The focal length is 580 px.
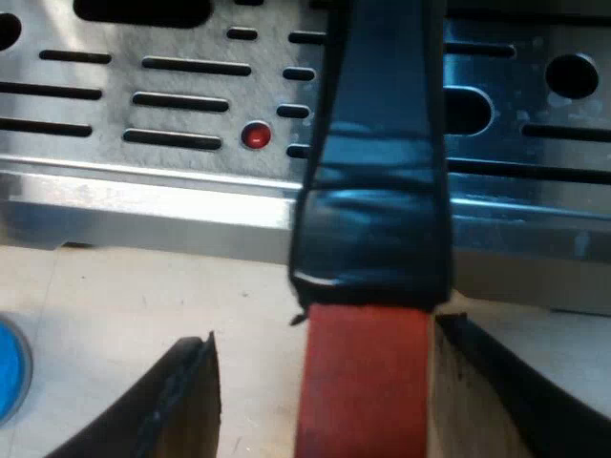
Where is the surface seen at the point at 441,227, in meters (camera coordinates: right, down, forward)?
(0.020, -0.002, 0.094)

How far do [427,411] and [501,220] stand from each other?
0.125 m

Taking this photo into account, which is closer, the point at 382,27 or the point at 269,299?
the point at 382,27

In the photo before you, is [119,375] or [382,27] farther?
[119,375]

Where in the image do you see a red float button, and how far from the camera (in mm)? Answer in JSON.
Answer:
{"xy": [255, 135], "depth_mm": 217}

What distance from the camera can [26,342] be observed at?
0.253 meters

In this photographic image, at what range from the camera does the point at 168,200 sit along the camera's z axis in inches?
8.34

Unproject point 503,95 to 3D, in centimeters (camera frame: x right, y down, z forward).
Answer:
(6.9, -5.2, 21.4)

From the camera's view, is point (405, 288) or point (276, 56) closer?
point (405, 288)

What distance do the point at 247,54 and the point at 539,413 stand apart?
18.4cm

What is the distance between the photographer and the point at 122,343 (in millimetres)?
250

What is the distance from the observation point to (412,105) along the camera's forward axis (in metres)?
0.099

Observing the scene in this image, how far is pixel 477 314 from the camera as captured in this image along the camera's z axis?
9.64 inches

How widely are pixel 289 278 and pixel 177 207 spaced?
0.419 ft

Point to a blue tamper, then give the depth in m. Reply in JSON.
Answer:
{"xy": [8, 367], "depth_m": 0.237}

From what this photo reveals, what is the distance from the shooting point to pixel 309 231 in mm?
94

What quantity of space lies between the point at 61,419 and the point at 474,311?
0.177 m

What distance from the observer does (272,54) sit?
0.226 meters

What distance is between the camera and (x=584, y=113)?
209 mm
